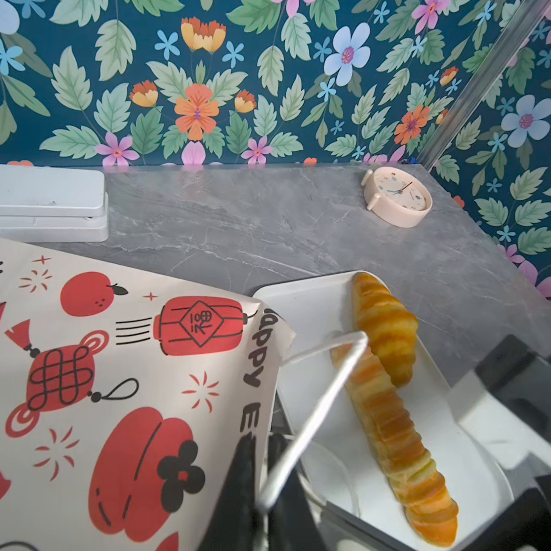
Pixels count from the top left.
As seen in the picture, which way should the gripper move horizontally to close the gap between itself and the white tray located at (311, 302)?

right

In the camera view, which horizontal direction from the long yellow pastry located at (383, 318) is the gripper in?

left

